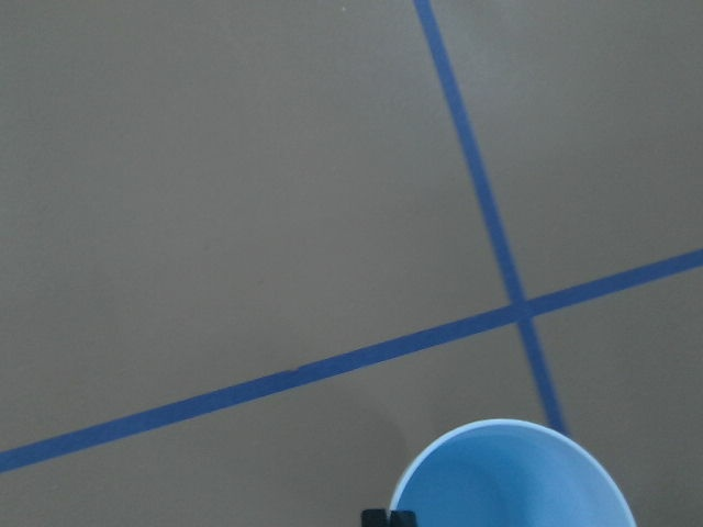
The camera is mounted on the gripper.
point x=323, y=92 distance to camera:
12.7 in
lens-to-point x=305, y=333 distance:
11.5 in
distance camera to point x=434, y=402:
11.5 in
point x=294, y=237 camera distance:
11.9 in
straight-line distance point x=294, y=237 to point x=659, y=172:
9.7 in
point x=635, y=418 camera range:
12.0 in
